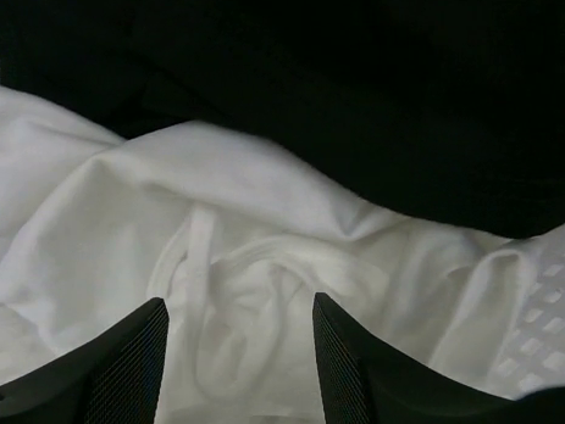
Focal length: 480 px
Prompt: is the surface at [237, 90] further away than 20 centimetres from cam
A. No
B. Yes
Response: A. No

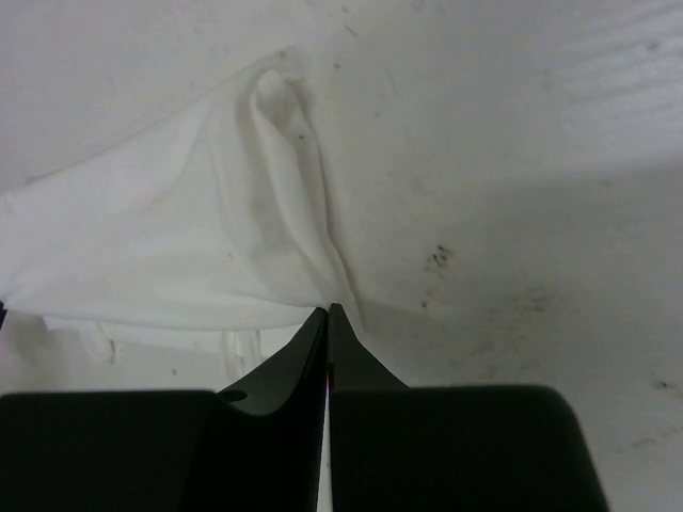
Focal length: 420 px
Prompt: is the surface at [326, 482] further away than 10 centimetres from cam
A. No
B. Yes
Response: A. No

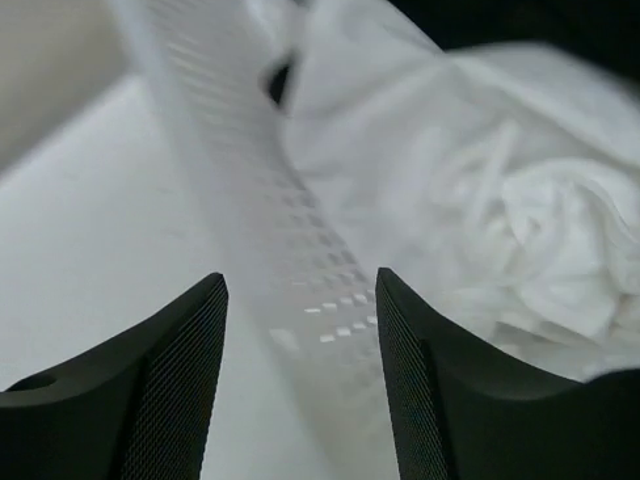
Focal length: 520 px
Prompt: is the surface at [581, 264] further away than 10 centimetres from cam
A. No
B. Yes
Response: B. Yes

